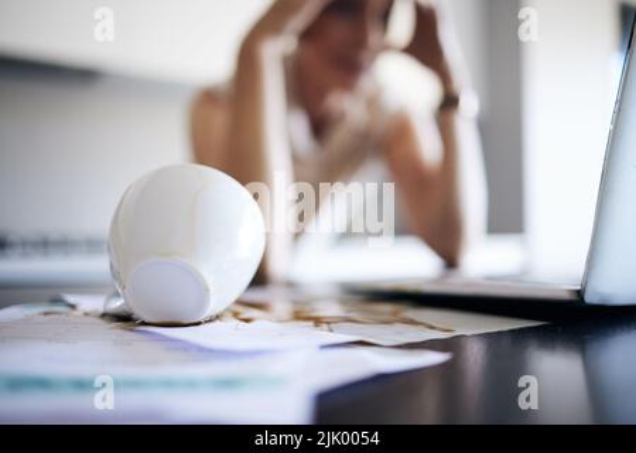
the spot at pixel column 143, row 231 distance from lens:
45 centimeters
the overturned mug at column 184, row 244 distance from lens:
45 centimeters
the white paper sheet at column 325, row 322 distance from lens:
50 centimeters
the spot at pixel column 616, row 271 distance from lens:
48 centimeters
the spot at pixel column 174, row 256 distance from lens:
44 centimeters
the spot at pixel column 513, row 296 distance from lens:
52 centimeters
